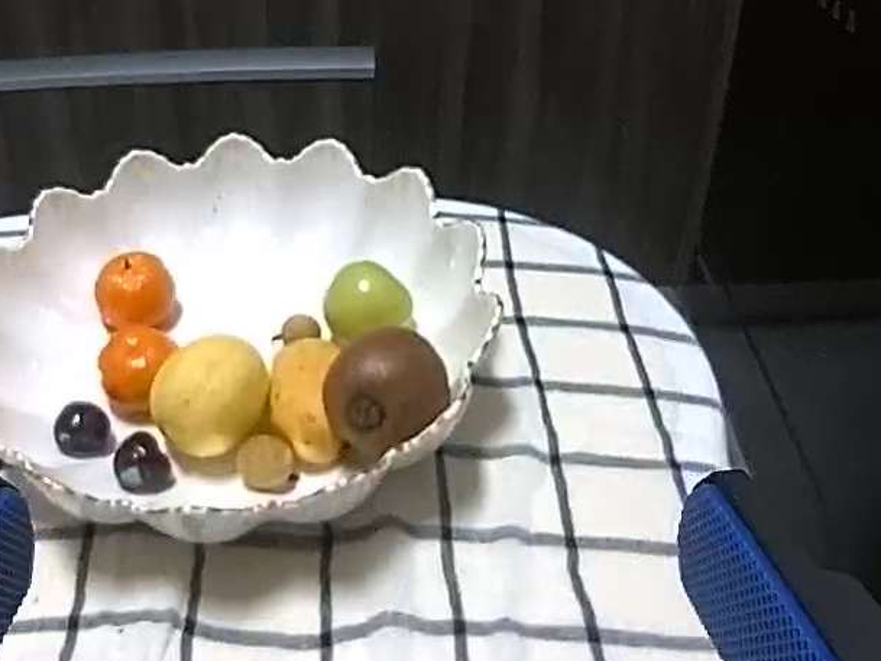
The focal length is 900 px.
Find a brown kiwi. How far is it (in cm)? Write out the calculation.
Position in the image: (384, 375)
Edges: (329, 421), (439, 356)
Size in the image = √((439 − 329)² + (421 − 356)²) = 128 px
Physical size ≈ 5.5 cm
Distance = focal length × physical size / size in the image = 900 × 5.5 / 128 = 38.7 cm
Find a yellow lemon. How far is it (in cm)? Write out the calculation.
Position in the image: (209, 394)
Edges: (164, 436), (259, 354)
Size in the image = √((259 − 164)² + (436 − 354)²) = 125 px
Physical size ≈ 5.9 cm
Distance = focal length × physical size / size in the image = 900 × 5.9 / 125 = 42.5 cm
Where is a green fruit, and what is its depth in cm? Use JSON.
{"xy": [368, 300], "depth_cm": 46.5}
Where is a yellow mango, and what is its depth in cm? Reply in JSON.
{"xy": [304, 394], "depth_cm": 41.5}
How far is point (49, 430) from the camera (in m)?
0.430
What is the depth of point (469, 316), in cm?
44.5
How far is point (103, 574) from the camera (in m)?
0.378
